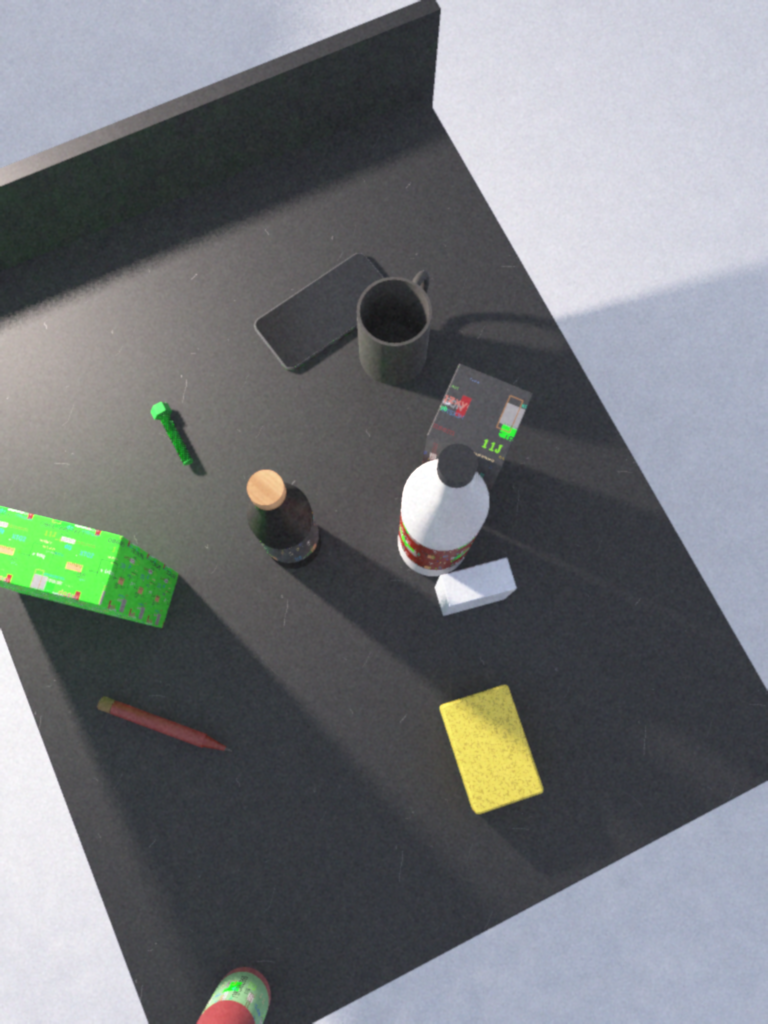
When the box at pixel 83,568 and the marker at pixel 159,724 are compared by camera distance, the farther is the marker.
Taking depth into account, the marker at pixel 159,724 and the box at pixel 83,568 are twenty-three centimetres apart.
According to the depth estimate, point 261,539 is seventy-seven centimetres from the camera.
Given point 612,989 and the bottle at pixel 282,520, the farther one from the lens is point 612,989.
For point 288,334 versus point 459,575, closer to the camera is point 459,575.
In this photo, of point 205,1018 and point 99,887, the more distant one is point 99,887.
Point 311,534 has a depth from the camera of eighty-one centimetres.
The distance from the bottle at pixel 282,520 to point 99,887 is forty-two centimetres.
